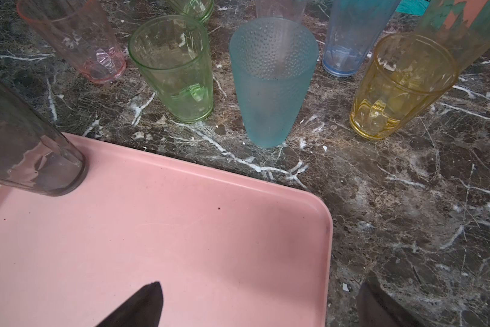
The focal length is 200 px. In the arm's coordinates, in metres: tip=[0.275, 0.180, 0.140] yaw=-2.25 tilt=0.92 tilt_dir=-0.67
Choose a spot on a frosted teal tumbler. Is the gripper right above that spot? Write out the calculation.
Frosted teal tumbler: pixel (271, 39)
Going straight down, the gripper lands at: (257, 290)
Offset right in the image ≈ 0.016 m
Offset up in the image ≈ 0.208 m
Image right, in the arm's axes = (cos(yaw), sin(yaw)) = (cos(-2.25), sin(-2.25)) = (-0.628, -0.778)
Image up, in the arm's axes = (-sin(yaw), cos(yaw)) = (0.778, -0.628)
Move = offset right × image right + offset up × image up = 0.016 × (-0.628, -0.778) + 0.208 × (0.778, -0.628) = (0.152, -0.143) m
New position = tip + move = (0.275, 0.180) + (0.152, -0.143) = (0.427, 0.037) m
Length of the move = √(0.152² + (-0.143)²) = 0.209 m
Lined up (within 0.02 m)? 0.209 ≥ 0.02, so no
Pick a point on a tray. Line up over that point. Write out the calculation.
Tray: pixel (229, 236)
Going straight down, the gripper lands at: (257, 290)
Offset right in the image ≈ -0.031 m
Offset up in the image ≈ 0.050 m
Image right, in the arm's axes = (cos(yaw), sin(yaw)) = (cos(-2.25), sin(-2.25)) = (-0.628, -0.778)
Image up, in the arm's axes = (-sin(yaw), cos(yaw)) = (0.778, -0.628)
Move = offset right × image right + offset up × image up = -0.031 × (-0.628, -0.778) + 0.050 × (0.778, -0.628) = (0.058, -0.007) m
New position = tip + move = (0.275, 0.180) + (0.058, -0.007) = (0.333, 0.173) m
Length of the move = √(0.058² + (-0.007)²) = 0.058 m
Lined up before moving (within 0.02 m)? 0.058 ≥ 0.02, so no
